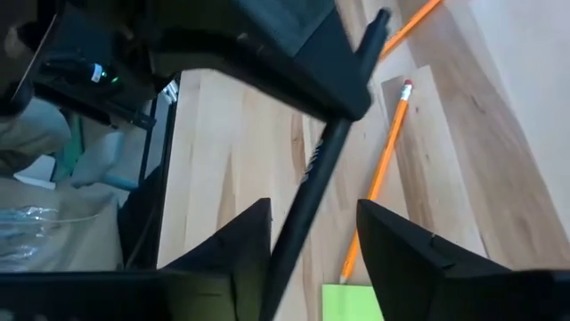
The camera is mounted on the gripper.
From the wrist cam's point of view, where is the pencil at 406,90 relative to the gripper's aim, horizontally and vertically (inches)? Reply in plain English. 3.6 in to the right and 1.0 in up, roughly.
how far ahead of the gripper tips is the pencil at 406,90 along its axis
(Unit: inches) Reply in plain English. Roughly 6.6 in ahead of the tips.
